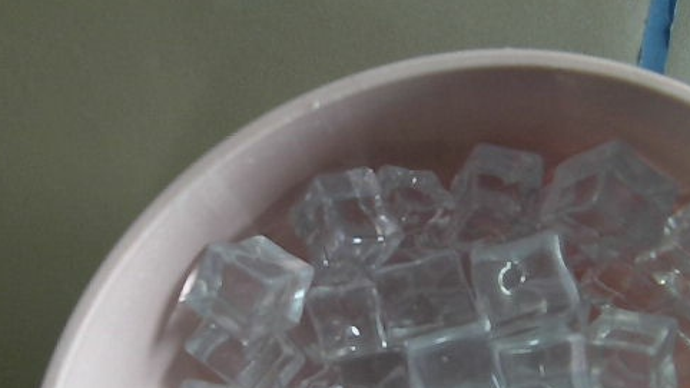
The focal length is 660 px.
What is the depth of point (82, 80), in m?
0.222
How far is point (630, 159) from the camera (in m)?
0.164
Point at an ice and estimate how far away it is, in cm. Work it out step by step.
Location: (245, 285)
Edges: (200, 256), (299, 317)
Size in the image = √((299 - 200)² + (317 - 256)²) = 116 px
True size ≈ 3.0 cm
Distance = focal length × true size / size in the image = 660 × 3.0 / 116 = 17.1 cm
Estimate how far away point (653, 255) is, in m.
0.174
